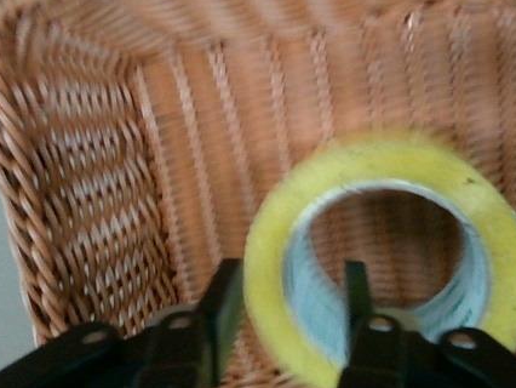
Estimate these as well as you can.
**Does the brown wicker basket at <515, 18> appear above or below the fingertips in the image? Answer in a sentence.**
In the image, the brown wicker basket at <515, 18> is above the fingertips.

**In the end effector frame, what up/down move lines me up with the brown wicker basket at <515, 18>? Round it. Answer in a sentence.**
The vertical component of the brown wicker basket at <515, 18>'s offset from the gripper axis, in the wrist image, is 0.11m up.

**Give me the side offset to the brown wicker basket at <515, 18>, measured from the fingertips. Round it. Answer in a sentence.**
The left/right gap between the gripper fingers and the brown wicker basket at <515, 18> measures 0.10m to the right.

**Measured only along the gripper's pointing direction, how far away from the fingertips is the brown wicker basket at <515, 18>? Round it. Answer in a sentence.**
The gripper's remaining advance to be level with the brown wicker basket at <515, 18> is 0.06m.

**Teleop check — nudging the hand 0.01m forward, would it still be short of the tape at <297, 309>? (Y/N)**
Y

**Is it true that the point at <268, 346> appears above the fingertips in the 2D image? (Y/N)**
N.

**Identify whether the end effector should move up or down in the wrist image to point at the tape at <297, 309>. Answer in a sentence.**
To be aimed dead at the tape at <297, 309>, I should move in my camera view down.

